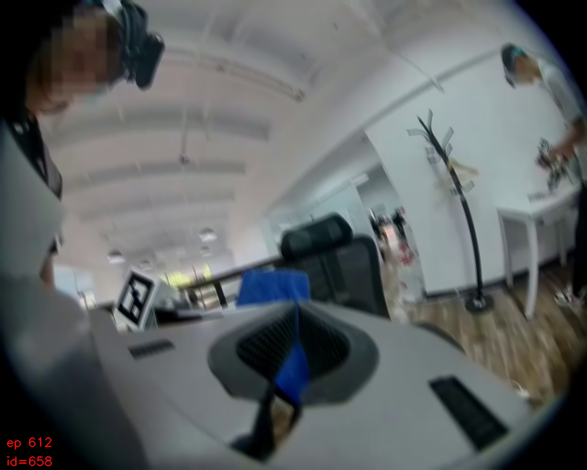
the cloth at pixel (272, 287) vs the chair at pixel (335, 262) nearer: the cloth
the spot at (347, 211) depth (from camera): 3.79 m
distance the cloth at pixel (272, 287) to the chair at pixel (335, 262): 0.54 m
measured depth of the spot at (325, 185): 4.09 m
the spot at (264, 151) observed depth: 2.90 m
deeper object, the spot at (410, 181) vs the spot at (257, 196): the spot at (257, 196)
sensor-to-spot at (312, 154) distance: 1.97 m
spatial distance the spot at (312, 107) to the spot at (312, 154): 0.80 m
